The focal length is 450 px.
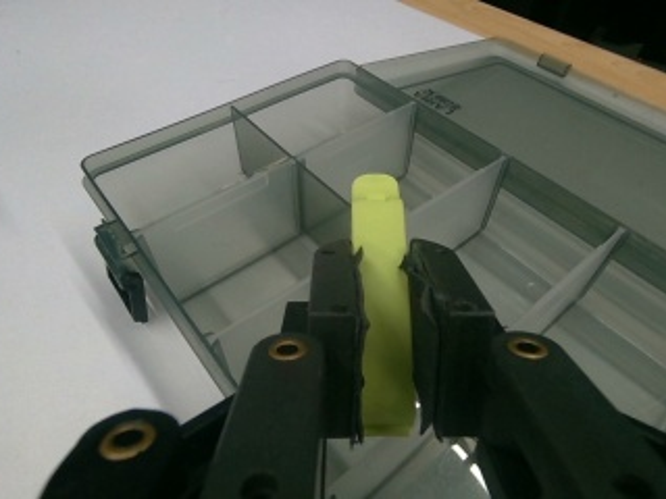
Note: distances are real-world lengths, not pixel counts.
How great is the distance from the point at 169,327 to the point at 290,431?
5.05 inches

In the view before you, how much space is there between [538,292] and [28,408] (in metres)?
0.189

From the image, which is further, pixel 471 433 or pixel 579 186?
pixel 579 186

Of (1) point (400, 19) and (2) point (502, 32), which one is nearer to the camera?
(1) point (400, 19)

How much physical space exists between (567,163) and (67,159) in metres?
0.259

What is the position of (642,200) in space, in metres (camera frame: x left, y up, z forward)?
(-0.149, 0.023, 0.213)

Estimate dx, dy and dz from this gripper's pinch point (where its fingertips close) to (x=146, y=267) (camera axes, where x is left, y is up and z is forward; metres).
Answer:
(0.069, 0.003, 0.029)

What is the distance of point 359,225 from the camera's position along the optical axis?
11.5 cm

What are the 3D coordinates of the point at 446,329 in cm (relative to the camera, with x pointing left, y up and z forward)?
(-1.9, -1.3, 7.5)

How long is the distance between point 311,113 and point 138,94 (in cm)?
12.5

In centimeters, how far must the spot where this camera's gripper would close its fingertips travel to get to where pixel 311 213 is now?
7.7

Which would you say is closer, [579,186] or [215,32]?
[579,186]

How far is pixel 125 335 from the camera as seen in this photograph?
0.168m

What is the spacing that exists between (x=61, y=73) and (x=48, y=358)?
21.4 centimetres

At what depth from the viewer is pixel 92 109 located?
26.7 cm

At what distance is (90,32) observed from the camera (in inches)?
13.07

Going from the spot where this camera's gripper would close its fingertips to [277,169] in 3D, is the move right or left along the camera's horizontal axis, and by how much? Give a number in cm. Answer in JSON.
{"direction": "left", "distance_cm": 3.1}

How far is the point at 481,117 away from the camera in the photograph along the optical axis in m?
0.252

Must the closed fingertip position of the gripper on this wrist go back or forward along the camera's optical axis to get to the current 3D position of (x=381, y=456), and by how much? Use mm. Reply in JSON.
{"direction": "forward", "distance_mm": 25}

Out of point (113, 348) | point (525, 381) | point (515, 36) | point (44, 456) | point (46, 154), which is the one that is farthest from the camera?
point (515, 36)

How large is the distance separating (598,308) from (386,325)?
118 mm

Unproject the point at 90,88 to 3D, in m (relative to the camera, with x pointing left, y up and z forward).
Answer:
(0.150, 0.100, 0.281)

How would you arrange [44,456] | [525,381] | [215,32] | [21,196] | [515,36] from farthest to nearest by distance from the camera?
[515,36]
[215,32]
[21,196]
[44,456]
[525,381]

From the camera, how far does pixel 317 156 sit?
0.177m

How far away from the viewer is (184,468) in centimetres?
6.1

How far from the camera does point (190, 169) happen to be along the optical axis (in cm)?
19.8

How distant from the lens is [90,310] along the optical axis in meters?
0.175
